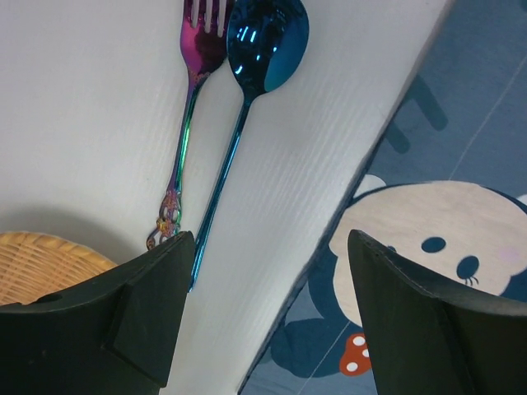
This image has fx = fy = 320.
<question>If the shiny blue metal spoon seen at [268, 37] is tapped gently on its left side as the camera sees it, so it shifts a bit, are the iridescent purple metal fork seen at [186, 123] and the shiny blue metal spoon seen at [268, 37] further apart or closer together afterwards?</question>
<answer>Further apart</answer>
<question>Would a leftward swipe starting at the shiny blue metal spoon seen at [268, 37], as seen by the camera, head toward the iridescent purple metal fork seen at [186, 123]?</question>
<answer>Yes</answer>
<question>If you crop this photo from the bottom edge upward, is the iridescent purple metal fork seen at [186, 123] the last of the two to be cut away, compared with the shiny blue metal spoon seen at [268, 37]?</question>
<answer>No</answer>
